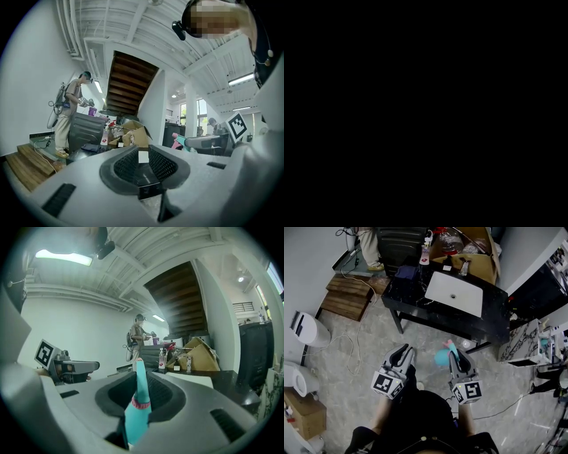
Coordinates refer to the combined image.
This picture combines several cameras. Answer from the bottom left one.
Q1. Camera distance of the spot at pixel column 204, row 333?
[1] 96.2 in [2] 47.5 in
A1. 2

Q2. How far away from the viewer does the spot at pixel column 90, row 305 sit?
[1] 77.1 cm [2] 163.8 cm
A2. 2

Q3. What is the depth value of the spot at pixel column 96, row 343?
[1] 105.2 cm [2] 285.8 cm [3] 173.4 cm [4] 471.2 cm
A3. 3

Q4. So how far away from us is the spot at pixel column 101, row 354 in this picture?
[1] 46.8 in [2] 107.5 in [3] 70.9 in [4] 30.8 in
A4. 3

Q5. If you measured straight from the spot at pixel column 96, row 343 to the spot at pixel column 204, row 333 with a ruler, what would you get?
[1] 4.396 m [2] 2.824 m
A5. 2

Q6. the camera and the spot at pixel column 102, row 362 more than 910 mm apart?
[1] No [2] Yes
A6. 2

